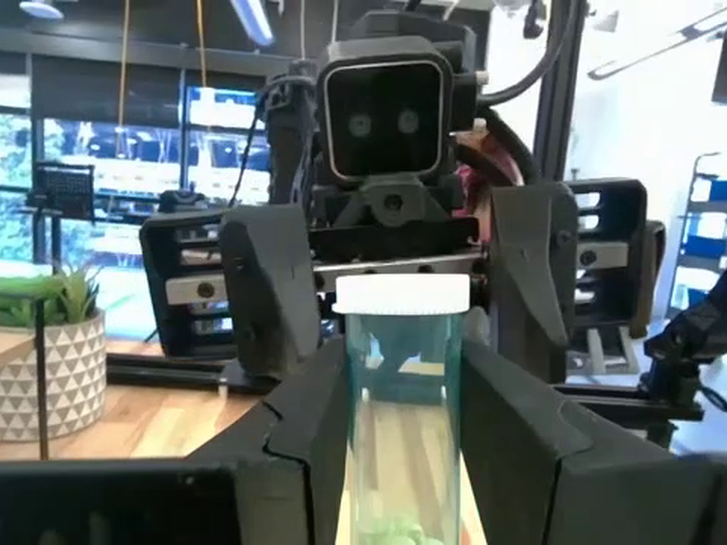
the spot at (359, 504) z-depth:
9 cm
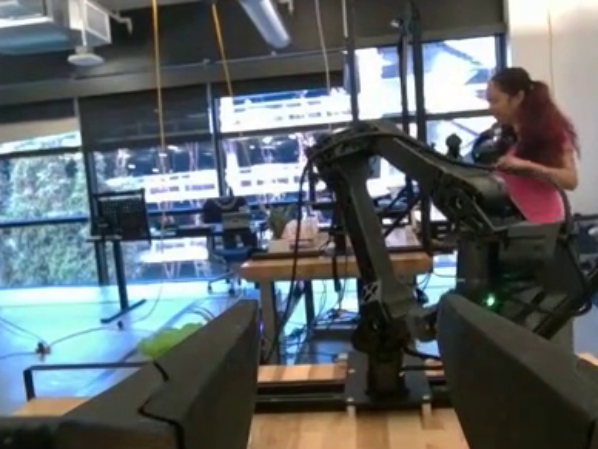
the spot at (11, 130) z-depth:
457 cm
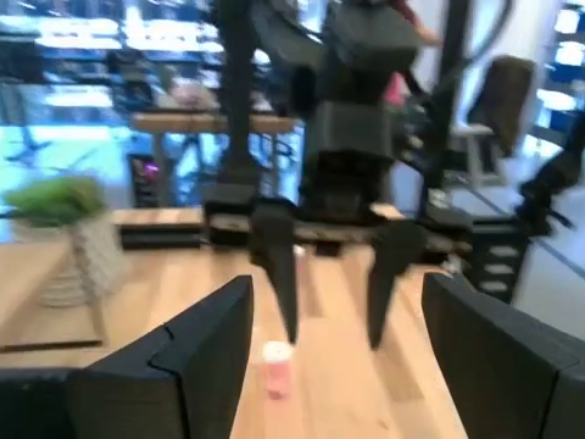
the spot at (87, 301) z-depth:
58 cm
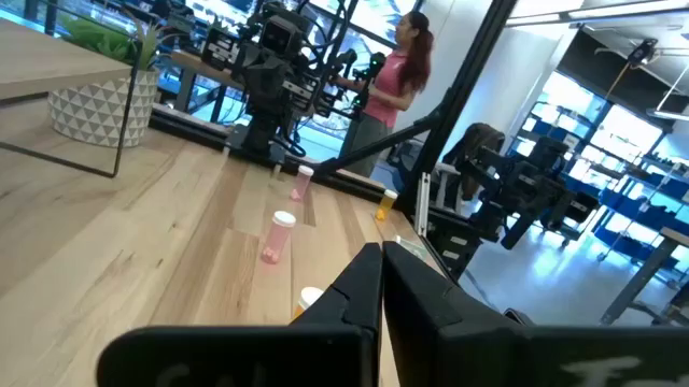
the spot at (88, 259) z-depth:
32 cm
